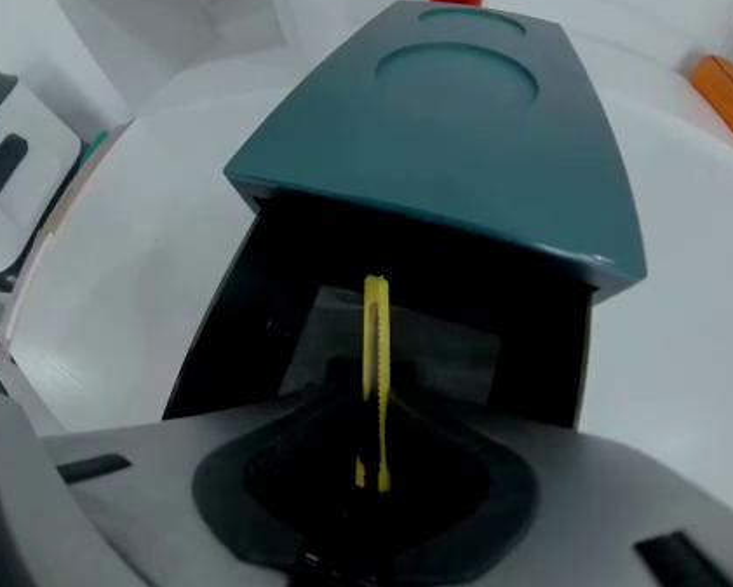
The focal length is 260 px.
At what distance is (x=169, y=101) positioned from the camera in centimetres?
26.1

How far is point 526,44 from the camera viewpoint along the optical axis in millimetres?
96

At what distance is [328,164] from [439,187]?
1.49 inches

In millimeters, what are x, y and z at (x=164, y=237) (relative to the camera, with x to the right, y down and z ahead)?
(-165, -40, 183)

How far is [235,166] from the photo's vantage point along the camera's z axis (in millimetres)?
86

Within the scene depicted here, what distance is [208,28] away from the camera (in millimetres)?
279

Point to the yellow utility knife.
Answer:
(375, 349)

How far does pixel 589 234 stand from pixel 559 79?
0.309 feet

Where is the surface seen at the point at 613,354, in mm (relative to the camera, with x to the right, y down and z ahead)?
(141, 41, 118)

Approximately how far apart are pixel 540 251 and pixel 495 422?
0.050 m

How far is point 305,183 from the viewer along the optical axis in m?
0.079

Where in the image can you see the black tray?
(275,331)

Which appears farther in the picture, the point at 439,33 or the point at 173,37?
the point at 173,37

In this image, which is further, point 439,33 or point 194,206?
point 194,206

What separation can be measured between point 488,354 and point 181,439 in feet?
0.434

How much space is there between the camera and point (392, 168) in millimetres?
77

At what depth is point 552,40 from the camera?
9.7 cm

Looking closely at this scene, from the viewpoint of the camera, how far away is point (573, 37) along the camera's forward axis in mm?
192

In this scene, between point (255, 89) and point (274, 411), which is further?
point (255, 89)
